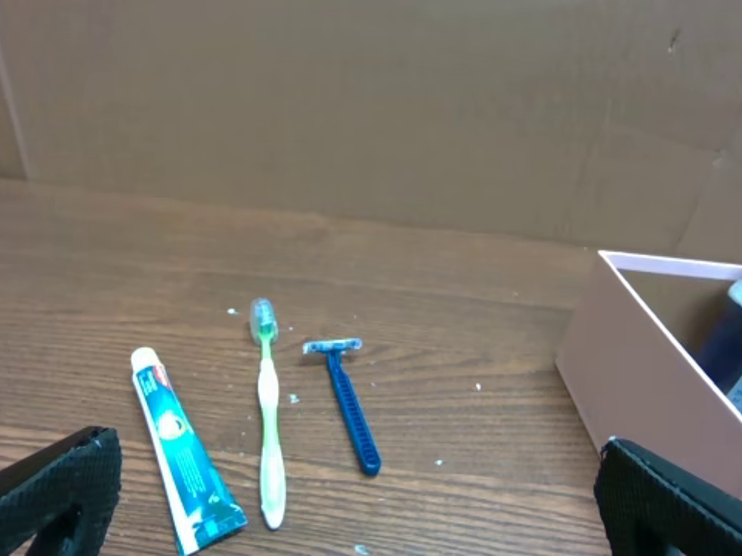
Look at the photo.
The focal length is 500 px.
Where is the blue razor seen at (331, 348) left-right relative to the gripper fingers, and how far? Looks like 0.7in to the left.
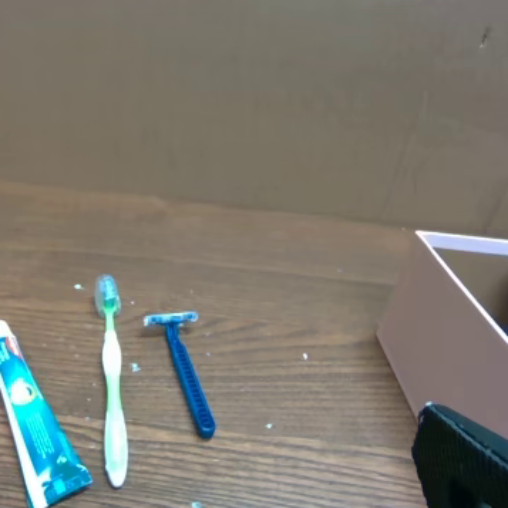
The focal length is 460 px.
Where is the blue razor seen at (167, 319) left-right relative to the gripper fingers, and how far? Looks like 0.8in to the left.
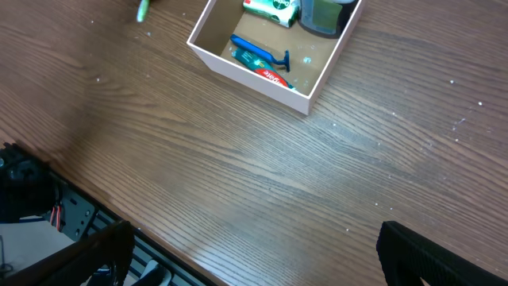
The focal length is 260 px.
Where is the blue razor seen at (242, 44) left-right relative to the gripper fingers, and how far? Looks like 0.7in to the left.
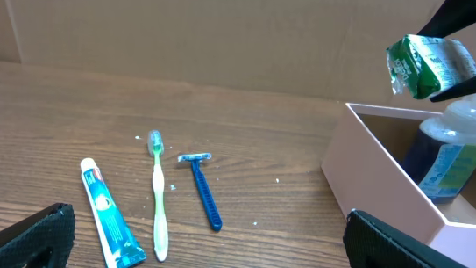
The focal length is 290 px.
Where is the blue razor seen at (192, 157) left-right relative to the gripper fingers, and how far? Looks like 0.8in to the left.
